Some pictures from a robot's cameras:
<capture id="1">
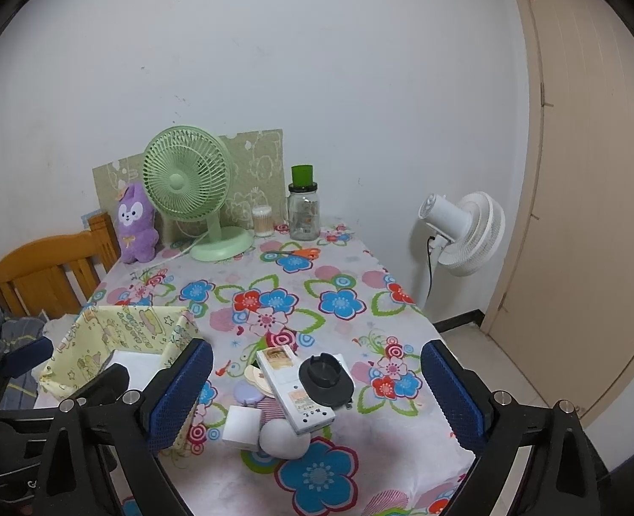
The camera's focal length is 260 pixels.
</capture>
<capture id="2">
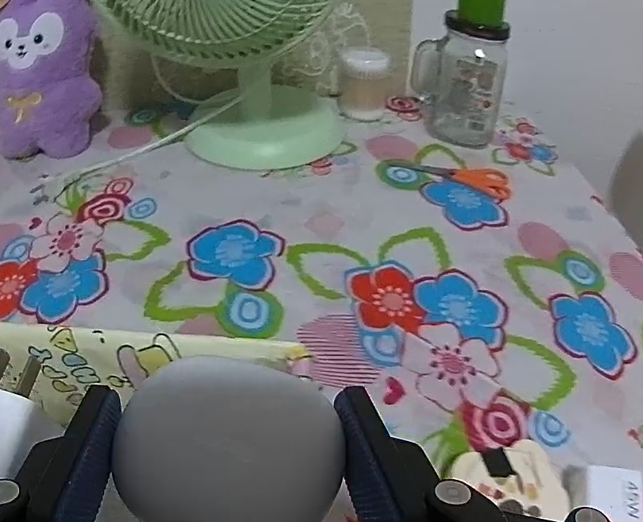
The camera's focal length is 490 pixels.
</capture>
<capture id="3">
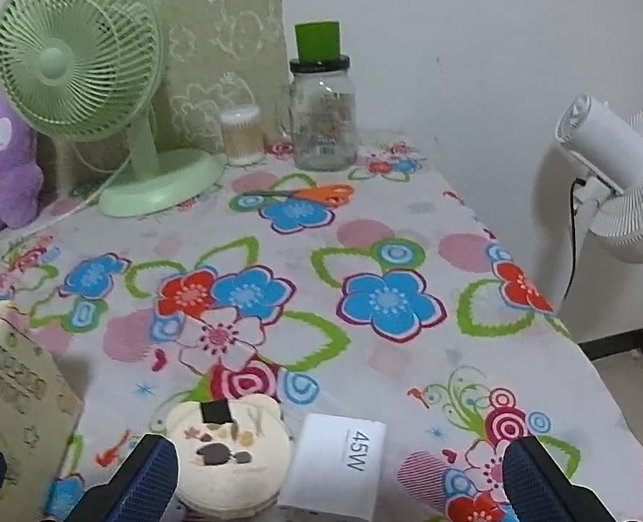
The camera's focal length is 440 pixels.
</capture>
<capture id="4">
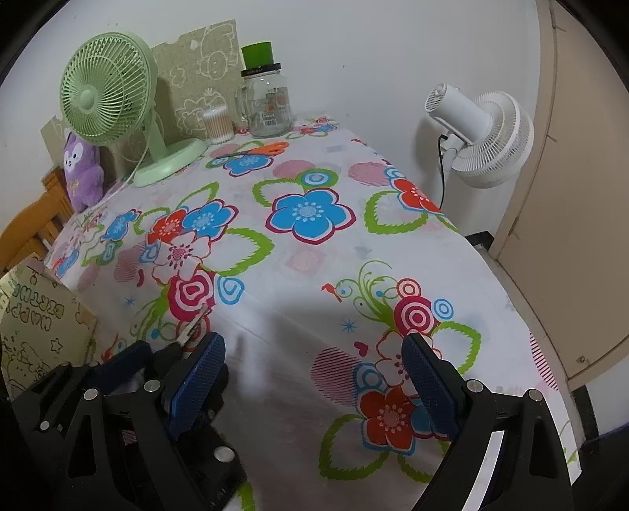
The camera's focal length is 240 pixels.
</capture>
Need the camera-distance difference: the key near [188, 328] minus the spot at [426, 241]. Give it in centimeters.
-2.9 centimeters
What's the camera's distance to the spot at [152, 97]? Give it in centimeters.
24.0 centimeters
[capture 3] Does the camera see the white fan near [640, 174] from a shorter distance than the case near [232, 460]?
No
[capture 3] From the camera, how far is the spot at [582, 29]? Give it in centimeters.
58.9 centimeters
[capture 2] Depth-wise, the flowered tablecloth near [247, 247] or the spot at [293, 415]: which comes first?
The spot at [293, 415]
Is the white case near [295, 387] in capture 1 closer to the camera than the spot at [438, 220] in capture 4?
No
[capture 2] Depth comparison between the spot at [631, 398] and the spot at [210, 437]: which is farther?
The spot at [631, 398]
